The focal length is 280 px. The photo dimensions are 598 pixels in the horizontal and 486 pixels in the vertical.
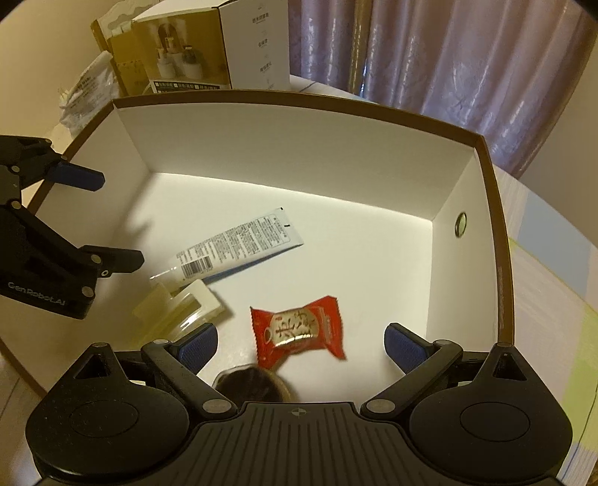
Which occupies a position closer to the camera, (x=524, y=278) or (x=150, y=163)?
(x=524, y=278)

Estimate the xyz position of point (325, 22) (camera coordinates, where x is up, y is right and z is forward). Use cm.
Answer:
(104.5, 12.1, 90.5)

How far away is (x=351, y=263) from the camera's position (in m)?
0.25

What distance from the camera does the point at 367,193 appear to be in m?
0.26

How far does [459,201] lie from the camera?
0.20 metres

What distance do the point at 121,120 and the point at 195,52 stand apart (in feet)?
0.34

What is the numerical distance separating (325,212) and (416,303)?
0.12 m

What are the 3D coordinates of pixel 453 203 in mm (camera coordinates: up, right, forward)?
(47, 134, 211)

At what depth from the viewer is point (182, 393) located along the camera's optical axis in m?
0.06

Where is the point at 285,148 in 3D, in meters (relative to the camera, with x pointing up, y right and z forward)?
(0.096, -0.011, 0.231)

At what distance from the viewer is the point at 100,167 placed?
0.22 metres

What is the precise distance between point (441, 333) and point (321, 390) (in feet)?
0.33

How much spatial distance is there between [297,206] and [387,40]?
3.681 ft

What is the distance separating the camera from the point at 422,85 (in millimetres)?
983

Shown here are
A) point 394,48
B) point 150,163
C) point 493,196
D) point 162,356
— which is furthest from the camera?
point 394,48

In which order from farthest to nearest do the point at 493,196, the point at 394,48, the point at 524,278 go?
the point at 394,48 → the point at 524,278 → the point at 493,196

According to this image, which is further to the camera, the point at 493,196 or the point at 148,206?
the point at 148,206

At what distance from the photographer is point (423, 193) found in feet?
0.77

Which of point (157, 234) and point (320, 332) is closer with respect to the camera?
point (320, 332)

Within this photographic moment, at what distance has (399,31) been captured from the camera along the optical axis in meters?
0.81

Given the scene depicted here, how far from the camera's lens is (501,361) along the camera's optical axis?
2.77 inches

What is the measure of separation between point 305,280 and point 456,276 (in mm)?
125

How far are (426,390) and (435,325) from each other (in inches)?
6.20
